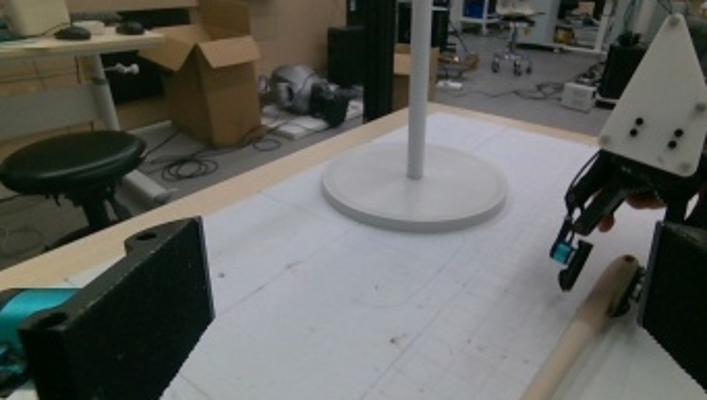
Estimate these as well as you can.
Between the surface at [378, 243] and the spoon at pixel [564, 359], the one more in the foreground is the spoon at pixel [564, 359].
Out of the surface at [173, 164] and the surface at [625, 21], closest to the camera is the surface at [173, 164].
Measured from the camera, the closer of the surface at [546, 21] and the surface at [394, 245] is the surface at [394, 245].
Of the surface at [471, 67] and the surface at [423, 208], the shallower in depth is the surface at [423, 208].
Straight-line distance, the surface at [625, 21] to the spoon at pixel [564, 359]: 414 centimetres.
